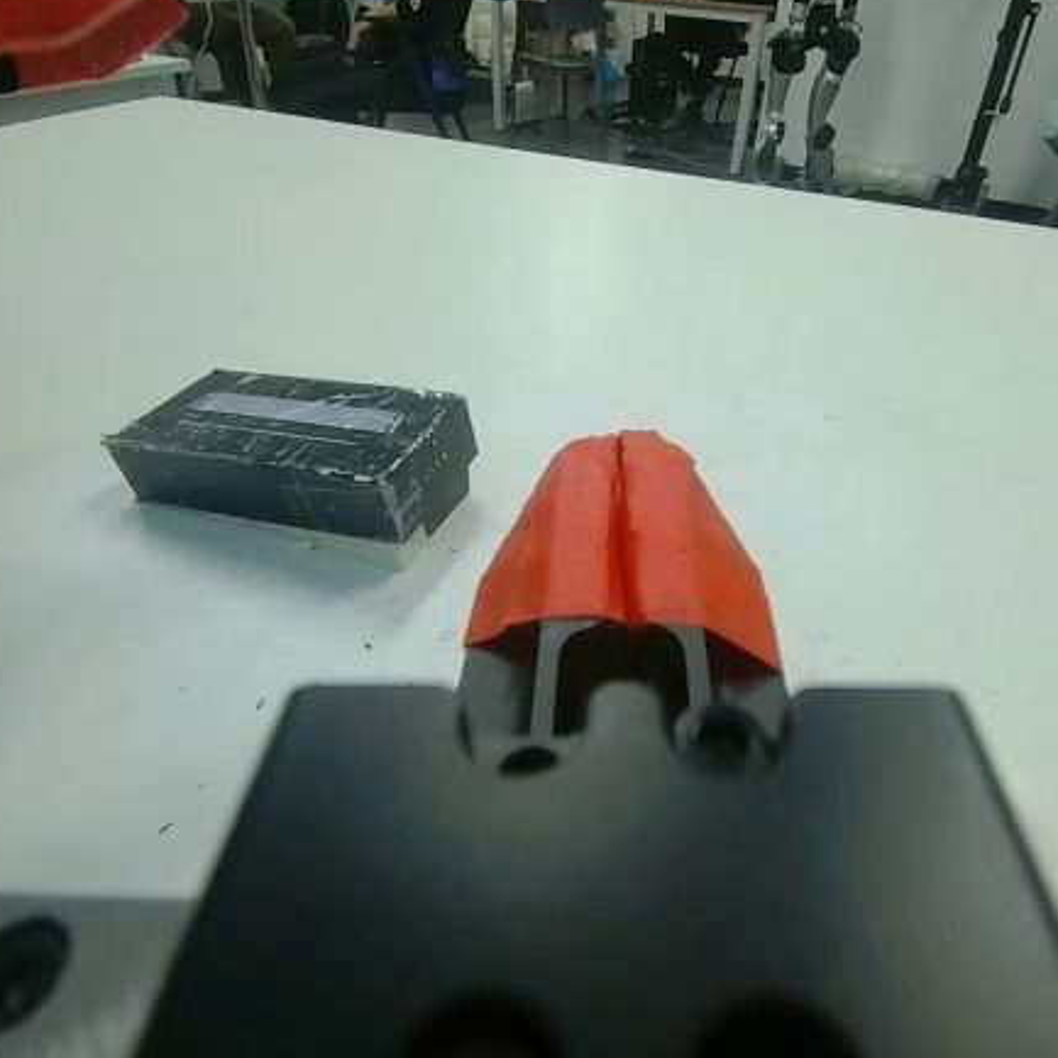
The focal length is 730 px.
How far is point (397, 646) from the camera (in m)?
0.213
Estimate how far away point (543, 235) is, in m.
0.519
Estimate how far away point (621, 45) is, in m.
3.650
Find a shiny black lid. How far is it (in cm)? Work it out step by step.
Position in the image: (296, 426)
Opposite edges: (116, 434), (468, 473)
Apparent size = √((468 − 116)² + (473 − 434)²) = 354 px
Actual size ≈ 12.0 cm
Distance from the camera = focal length × actual size ÷ apparent size = 730 × 12.0 ÷ 354 = 24.7 cm
